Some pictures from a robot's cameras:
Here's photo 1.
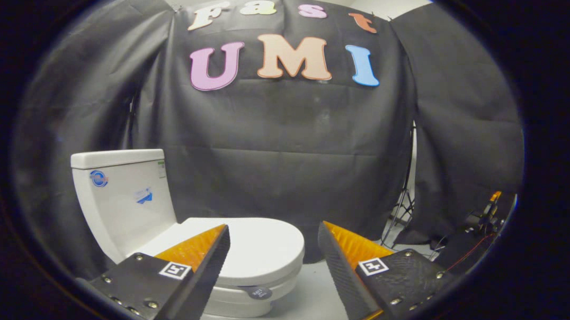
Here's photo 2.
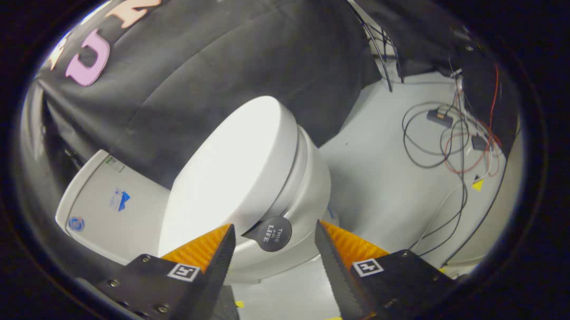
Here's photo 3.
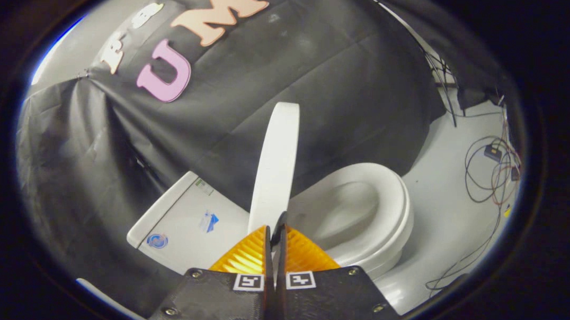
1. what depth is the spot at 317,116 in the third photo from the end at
74.8 centimeters.
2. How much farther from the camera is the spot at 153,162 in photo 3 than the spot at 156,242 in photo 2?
38.3 centimeters.
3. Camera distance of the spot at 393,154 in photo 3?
67.6 centimeters.
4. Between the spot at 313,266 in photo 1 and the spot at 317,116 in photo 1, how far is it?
83.9 centimeters.
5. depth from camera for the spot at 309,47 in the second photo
51.1 centimeters.
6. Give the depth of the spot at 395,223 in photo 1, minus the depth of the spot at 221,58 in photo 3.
25.7 centimeters.
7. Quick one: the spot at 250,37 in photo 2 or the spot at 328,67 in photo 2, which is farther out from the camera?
The spot at 328,67 in photo 2.
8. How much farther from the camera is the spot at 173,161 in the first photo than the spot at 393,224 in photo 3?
50.4 centimeters.
